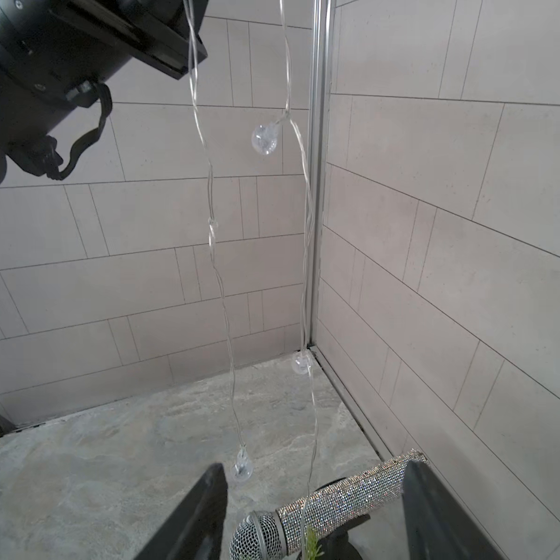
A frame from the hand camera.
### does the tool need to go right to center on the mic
No

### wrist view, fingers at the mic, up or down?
Down

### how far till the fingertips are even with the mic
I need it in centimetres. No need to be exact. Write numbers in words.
Eleven centimetres

